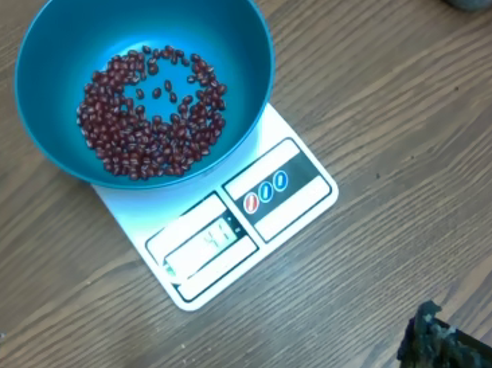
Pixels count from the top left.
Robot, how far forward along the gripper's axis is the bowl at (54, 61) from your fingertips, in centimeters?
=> 25.0 centimeters
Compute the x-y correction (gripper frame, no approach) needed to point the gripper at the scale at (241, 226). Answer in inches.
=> 1.2 inches to the right; 4.1 inches down
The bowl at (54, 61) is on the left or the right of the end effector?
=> Left
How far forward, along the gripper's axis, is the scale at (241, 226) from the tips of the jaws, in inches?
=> 8.3 inches
